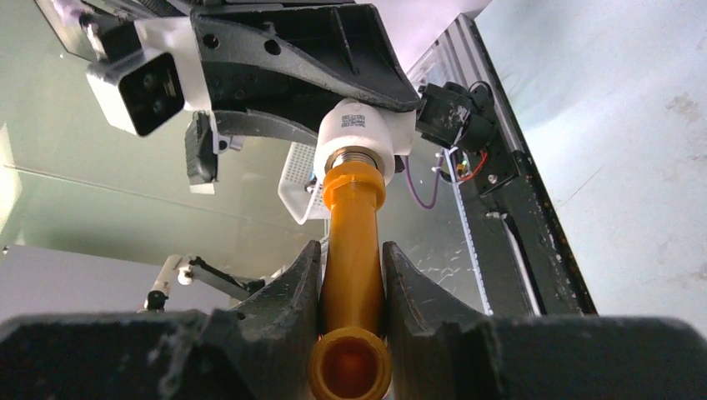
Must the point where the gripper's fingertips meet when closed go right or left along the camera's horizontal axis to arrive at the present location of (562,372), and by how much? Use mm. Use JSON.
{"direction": "right", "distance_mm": 18}

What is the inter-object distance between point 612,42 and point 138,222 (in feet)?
5.908

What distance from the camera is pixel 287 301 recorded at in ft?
0.272

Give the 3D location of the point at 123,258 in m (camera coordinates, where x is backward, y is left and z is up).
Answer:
(-1.868, 1.221, -0.306)

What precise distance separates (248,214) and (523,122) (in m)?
1.383

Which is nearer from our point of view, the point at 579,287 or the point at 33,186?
the point at 579,287

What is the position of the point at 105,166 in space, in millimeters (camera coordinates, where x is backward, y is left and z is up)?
(-1340, 946, 129)

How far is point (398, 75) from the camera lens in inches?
7.39

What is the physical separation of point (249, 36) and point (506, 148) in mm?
463

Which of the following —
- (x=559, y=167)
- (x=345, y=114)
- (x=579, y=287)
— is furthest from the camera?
(x=559, y=167)

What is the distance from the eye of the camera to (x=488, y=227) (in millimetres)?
545

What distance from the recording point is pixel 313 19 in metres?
0.196

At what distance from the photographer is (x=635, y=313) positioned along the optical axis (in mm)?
368

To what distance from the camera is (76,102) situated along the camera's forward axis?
111.1cm

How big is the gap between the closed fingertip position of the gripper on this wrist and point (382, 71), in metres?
0.096

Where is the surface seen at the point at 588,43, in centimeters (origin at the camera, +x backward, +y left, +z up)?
(-48.6, -31.7, 21.5)

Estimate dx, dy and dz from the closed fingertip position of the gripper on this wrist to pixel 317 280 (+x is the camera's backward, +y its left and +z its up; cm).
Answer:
(4.2, 1.1, -0.6)

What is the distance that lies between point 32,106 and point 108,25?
1277 millimetres

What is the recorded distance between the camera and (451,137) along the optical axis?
523mm

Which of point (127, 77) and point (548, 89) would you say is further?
point (548, 89)

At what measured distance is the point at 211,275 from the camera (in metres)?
0.993

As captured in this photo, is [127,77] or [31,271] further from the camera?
[31,271]

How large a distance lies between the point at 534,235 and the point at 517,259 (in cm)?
4.1

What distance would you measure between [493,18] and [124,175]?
54.70 inches

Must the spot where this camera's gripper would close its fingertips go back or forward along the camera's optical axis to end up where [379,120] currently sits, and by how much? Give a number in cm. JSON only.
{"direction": "forward", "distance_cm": 2.4}

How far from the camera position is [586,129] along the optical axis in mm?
459

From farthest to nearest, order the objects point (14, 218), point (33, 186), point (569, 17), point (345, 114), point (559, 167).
point (14, 218), point (33, 186), point (569, 17), point (559, 167), point (345, 114)
